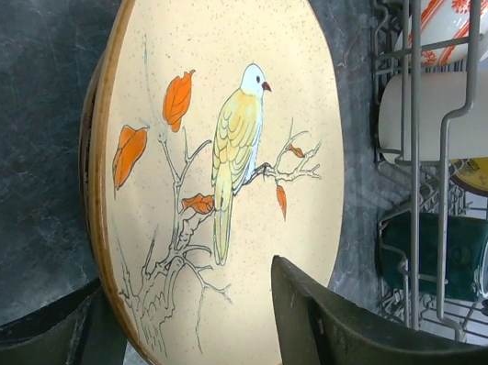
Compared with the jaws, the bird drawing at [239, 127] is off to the right.
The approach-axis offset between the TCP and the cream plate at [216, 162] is 5 centimetres.
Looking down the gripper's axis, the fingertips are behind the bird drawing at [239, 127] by 8 centimetres.
